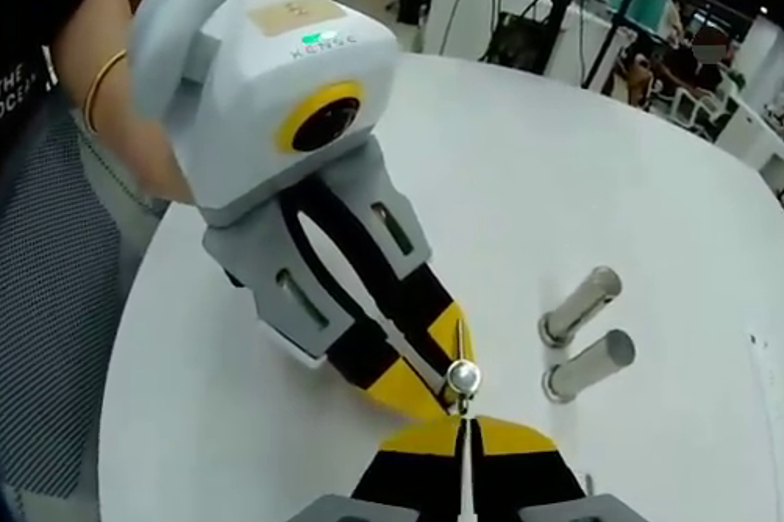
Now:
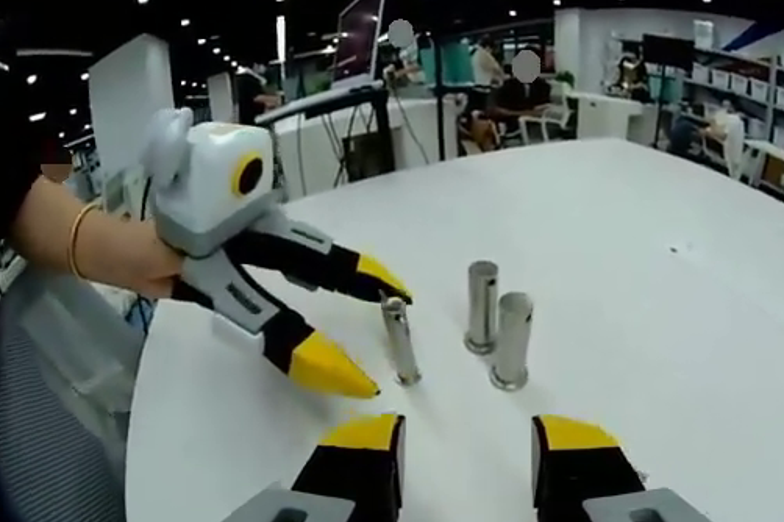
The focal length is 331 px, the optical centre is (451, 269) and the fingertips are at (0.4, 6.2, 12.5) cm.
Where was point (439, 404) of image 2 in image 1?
[486, 384]
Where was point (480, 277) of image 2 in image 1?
[599, 290]
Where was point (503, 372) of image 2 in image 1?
[557, 383]
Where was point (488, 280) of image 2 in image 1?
[605, 297]
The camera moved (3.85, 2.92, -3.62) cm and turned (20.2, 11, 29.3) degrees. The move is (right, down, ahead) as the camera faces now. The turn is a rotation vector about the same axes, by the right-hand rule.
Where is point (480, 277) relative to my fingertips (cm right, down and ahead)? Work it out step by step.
Same point in image 1: (599, 290)
Lens distortion: too large to triangulate
Depth ≈ 20.0 cm
Right of the camera = (x - centre x) * depth / focal length = (480 - 451) * 20.0 / 331 = 1.8 cm
Down from the camera = (y - centre y) * depth / focal length = (277 - 269) * 20.0 / 331 = 0.5 cm
From the fingertips = (right, down, depth) - fingertips = (1.8, 0.5, 20.0) - (0.4, 6.2, 12.5) = (1.4, -5.7, 7.5) cm
Is that point where the fingertips would close? no
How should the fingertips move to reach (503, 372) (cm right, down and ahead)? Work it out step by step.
Same point in image 1: (557, 383)
Lens distortion: small
With the camera's turn undone = (557, 383) rotated by (-20.2, -11, -29.3) degrees = (581, 456)
Shift in y = 456 - 372 = 84 px
Pixels from centre = 456 - 269 = 187 px
Depth = (focal length * move down - pixels from centre * move ahead) / shift = (331 * 2.92 - 187 * (-3.62)) / 84 = (966.52 - (-676.94)) / 84 = 1643.46 / 84 = 19.6 cm
Right of the camera ≈ 3.2 cm
Down from the camera ≈ 6.3 cm
From the fingertips = (right, down, depth) - fingertips = (3.2, 6.3, 19.6) - (0.4, 6.2, 12.5) = (2.8, 0.1, 7.1) cm
Is that point where the fingertips would close? no
